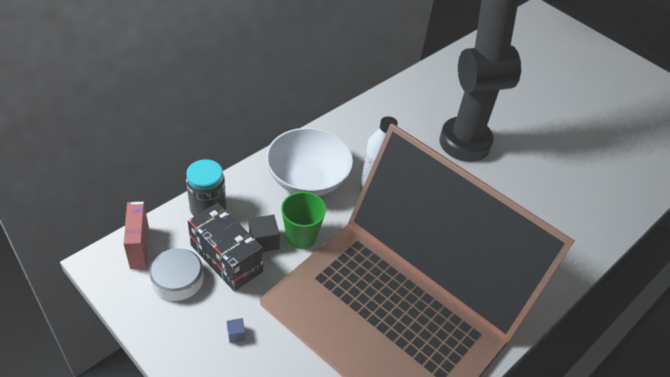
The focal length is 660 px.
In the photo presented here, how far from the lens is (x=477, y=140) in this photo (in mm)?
1316

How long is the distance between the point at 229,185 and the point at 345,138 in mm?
264

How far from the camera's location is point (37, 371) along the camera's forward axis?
1.944 m

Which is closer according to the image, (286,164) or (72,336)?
(286,164)

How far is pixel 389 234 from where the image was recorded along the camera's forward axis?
1.137 metres

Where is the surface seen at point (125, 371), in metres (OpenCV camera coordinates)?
(-0.624, 0.545, 1.967)

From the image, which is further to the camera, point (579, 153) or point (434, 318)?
point (579, 153)

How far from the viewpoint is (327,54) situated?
1840 millimetres

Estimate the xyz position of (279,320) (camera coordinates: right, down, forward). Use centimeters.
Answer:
(-8.9, 21.0, 104.9)

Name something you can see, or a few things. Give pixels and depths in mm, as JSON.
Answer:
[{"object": "laptop", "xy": [419, 271], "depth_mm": 1119}, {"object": "cube", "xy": [265, 232], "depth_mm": 1114}, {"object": "cup", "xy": [303, 214], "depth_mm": 1166}, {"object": "jar", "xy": [205, 185], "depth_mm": 1104}]

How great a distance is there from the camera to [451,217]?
105.7 centimetres

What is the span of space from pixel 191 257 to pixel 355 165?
1.266 ft

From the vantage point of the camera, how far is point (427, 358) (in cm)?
101.9

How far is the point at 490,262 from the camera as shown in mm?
1035

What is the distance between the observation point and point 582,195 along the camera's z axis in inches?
51.00

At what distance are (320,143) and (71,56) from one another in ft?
1.658

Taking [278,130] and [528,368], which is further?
[528,368]

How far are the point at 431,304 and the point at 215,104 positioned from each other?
822mm
